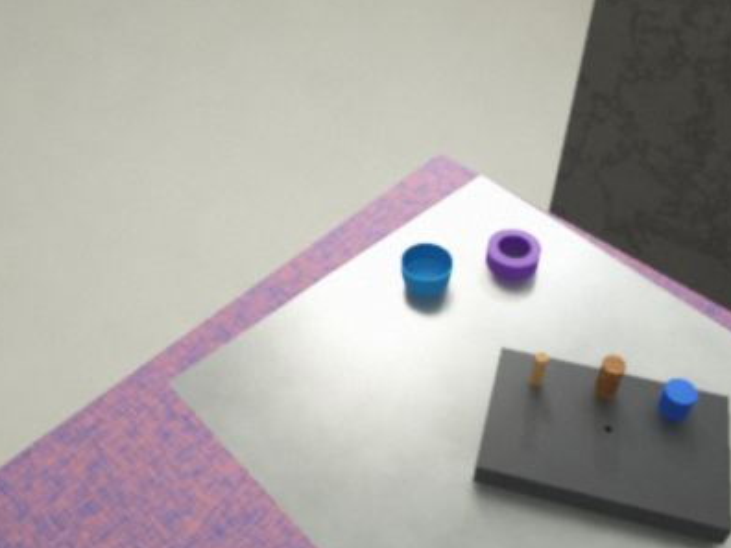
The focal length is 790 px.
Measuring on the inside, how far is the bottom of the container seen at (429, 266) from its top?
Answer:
1.9 cm
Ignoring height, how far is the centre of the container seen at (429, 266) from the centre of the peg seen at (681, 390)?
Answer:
24.5 cm
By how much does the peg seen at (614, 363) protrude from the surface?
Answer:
3.4 cm
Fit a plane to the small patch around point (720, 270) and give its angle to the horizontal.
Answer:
90°
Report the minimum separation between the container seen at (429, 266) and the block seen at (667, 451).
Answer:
8.9 cm
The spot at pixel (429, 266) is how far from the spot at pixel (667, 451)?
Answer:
26.8 cm
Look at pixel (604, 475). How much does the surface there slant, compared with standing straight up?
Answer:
90°
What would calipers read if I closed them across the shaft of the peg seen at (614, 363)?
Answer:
1.8 cm
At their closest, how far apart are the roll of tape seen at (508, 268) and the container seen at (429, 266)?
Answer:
3.6 cm
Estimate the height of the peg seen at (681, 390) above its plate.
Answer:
2.2 cm
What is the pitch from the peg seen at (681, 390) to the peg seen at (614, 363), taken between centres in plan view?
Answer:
5.3 cm
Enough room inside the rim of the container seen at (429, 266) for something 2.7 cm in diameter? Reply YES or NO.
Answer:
YES
